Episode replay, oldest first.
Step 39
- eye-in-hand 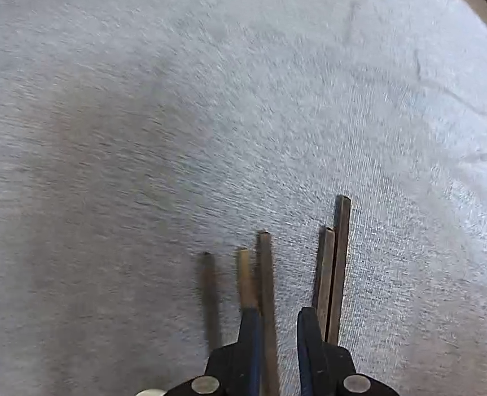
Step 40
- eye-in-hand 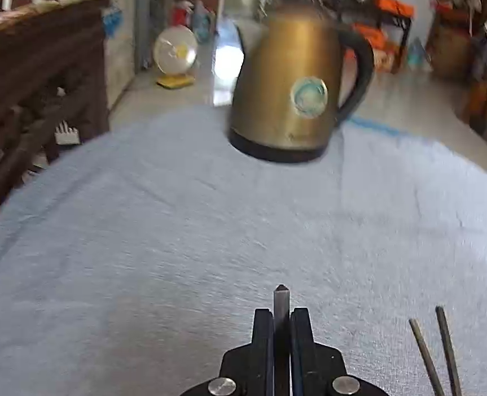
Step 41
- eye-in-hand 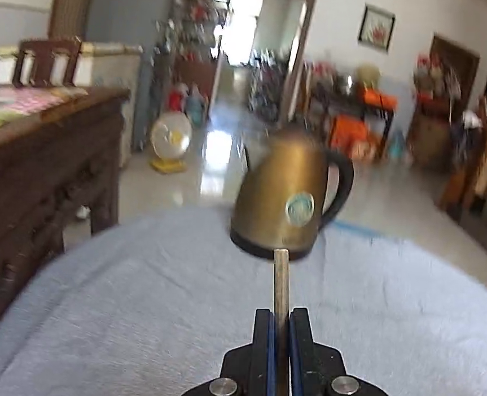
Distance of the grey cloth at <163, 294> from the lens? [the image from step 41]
46.3 cm
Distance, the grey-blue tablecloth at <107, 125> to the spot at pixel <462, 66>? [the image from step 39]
31.2 cm
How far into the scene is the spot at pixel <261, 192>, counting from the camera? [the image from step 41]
56.8 cm
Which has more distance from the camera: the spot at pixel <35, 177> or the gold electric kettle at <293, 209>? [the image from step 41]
the gold electric kettle at <293, 209>
